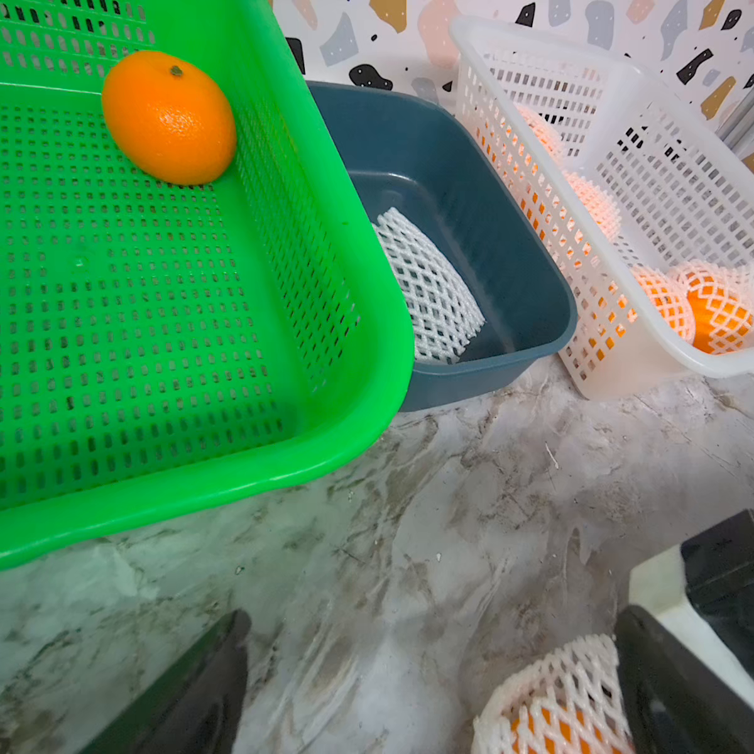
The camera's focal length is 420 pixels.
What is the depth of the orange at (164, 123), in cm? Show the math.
True span ≈ 6.9 cm
Opposite edges: (133, 161), (205, 74)
Apparent span = √((205 - 133)² + (161 - 74)²) = 113 px
Distance from the camera = focal length × true span / apparent span = 420 × 6.9 / 113 = 25.6 cm
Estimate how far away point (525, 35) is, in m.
0.38
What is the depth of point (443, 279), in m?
0.26
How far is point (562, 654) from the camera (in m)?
0.19
